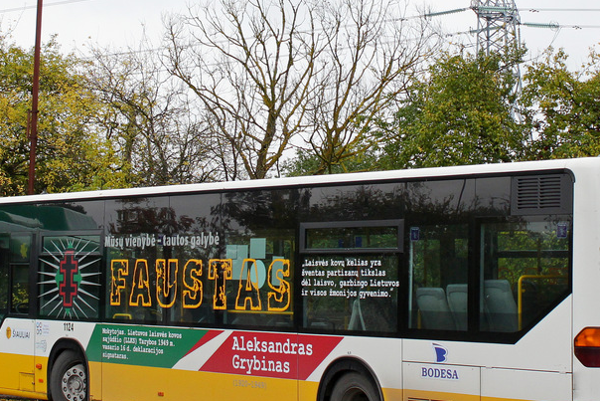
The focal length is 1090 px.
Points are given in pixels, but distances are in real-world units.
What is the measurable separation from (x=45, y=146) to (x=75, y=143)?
69cm

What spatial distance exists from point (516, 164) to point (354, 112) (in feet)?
78.9

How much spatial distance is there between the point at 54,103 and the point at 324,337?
17.0 meters

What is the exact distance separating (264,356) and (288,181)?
5.94 feet

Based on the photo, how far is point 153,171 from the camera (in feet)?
105

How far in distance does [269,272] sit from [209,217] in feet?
3.77

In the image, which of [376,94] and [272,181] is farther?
[376,94]

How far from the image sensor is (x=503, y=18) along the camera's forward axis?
3461 cm

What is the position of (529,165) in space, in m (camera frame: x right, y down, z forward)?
(1.90, -0.29, 8.89)

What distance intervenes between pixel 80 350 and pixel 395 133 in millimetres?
20065

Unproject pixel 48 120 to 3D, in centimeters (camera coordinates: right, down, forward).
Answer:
(-595, -189, 2601)

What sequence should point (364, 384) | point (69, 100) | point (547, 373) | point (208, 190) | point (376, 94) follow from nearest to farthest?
point (547, 373) < point (364, 384) < point (208, 190) < point (69, 100) < point (376, 94)

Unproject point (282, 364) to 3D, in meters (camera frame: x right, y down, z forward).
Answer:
(-0.17, 1.65, 11.10)

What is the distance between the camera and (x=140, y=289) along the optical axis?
12923 mm

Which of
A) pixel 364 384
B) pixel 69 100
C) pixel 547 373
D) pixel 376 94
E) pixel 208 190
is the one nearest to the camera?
pixel 547 373

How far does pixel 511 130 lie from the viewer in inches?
1088

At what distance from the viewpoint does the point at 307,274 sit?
1091 centimetres

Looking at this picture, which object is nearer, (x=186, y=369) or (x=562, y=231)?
(x=562, y=231)

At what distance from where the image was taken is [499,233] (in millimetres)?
9119

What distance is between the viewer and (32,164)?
801 inches

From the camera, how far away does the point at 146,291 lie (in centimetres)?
1283

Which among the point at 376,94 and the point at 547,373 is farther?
the point at 376,94

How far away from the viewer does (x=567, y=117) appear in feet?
89.1
